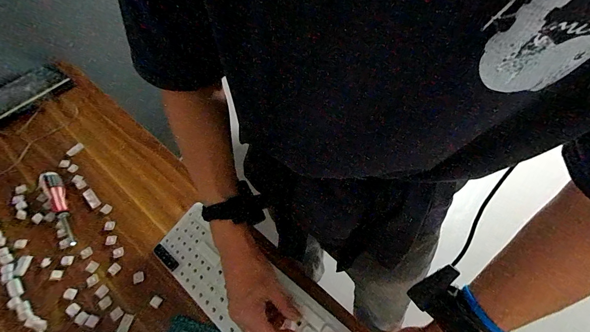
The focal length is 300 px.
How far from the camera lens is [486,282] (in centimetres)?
35.6

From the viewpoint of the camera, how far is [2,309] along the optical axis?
55.9cm

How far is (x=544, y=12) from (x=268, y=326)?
0.43 meters

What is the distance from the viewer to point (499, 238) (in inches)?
14.33

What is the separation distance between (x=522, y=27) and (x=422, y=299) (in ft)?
1.13

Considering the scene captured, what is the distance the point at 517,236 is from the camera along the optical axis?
348mm

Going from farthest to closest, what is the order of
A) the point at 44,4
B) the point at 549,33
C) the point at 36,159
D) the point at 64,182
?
1. the point at 36,159
2. the point at 64,182
3. the point at 44,4
4. the point at 549,33

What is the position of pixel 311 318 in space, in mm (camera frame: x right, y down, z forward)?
(24, 226, 447)

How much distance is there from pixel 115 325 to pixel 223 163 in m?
0.38

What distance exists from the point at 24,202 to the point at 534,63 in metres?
0.91

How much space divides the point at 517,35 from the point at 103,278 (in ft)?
2.33

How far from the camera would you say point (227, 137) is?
421mm

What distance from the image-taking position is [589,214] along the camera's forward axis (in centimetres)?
30.2

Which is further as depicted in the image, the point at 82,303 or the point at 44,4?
the point at 82,303

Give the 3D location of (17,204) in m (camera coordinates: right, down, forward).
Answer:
(-0.622, 0.086, 0.675)

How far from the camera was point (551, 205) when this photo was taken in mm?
330

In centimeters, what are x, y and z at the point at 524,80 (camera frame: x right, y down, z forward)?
(13.3, -5.0, 17.5)

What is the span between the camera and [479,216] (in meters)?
0.39

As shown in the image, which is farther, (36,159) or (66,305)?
(36,159)

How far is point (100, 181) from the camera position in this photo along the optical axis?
2.340 ft

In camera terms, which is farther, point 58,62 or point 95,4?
point 58,62

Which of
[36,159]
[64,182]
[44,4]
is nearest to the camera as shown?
[44,4]

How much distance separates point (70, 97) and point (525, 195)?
3.638ft
